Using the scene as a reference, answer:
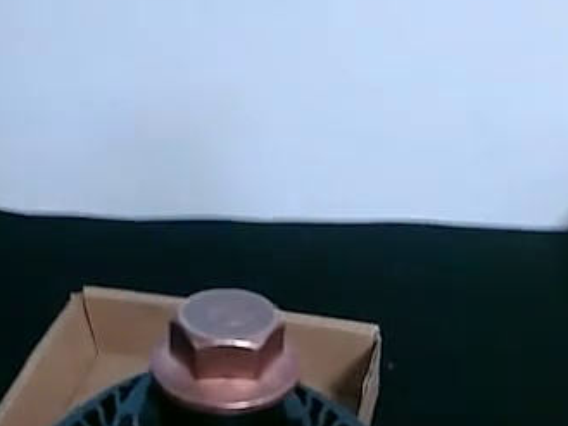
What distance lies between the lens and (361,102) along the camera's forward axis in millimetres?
438

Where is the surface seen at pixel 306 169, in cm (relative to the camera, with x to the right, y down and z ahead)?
(1.3, -2.5, 46.9)

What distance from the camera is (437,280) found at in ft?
1.441

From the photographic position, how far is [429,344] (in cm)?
40.2

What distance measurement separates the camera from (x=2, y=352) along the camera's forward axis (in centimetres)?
42.3

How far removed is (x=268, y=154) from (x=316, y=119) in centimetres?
3.7

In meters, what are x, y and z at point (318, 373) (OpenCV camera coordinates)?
(0.016, 0.075, 0.365)

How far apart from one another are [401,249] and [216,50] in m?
0.155

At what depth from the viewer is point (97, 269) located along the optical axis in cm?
47.2

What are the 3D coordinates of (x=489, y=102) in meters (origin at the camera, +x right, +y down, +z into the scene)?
(0.108, -0.058, 0.427)

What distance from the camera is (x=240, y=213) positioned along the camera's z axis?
19.52 inches

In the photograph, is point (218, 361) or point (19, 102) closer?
point (218, 361)

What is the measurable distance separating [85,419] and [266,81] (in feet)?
1.118

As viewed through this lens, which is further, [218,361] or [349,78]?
[349,78]

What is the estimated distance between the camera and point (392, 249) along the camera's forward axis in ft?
1.519

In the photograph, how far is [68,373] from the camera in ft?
1.234

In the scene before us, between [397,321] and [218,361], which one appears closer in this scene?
[218,361]

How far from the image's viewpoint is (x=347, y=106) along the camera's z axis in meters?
0.440

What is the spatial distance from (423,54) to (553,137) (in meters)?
0.084

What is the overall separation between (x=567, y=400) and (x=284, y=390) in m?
0.287

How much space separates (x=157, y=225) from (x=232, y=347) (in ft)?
1.306
